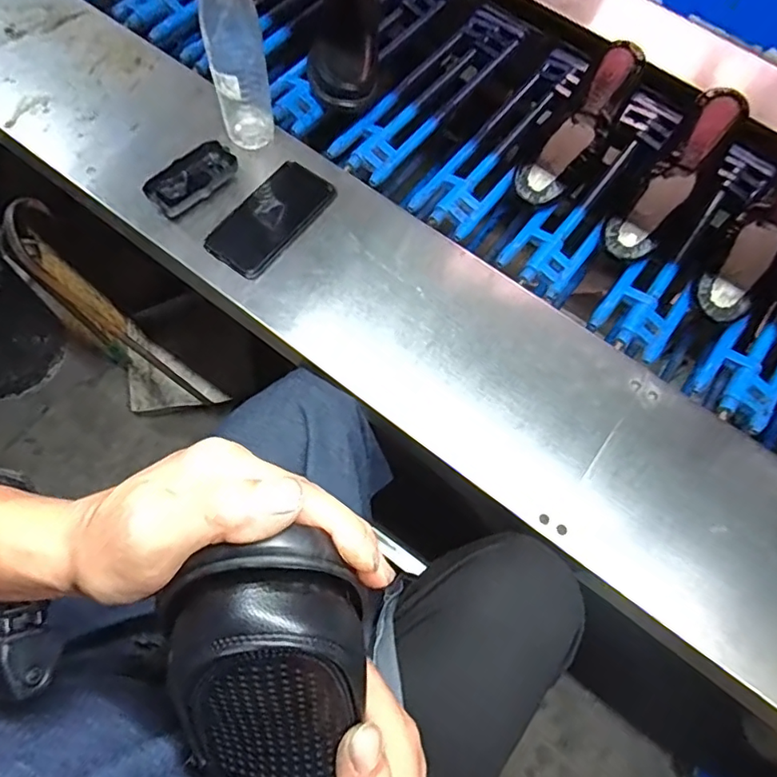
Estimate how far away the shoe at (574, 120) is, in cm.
73.9
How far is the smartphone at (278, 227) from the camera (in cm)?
65.2
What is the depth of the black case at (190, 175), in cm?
65.9
